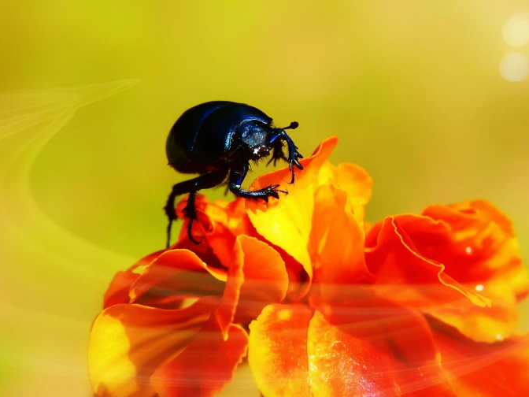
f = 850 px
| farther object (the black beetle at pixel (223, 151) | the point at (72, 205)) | The point at (72, 205) |
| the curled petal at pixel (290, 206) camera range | 9 centimetres |
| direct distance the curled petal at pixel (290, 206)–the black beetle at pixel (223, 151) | 1 centimetre |
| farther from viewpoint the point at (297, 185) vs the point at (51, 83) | The point at (51, 83) |
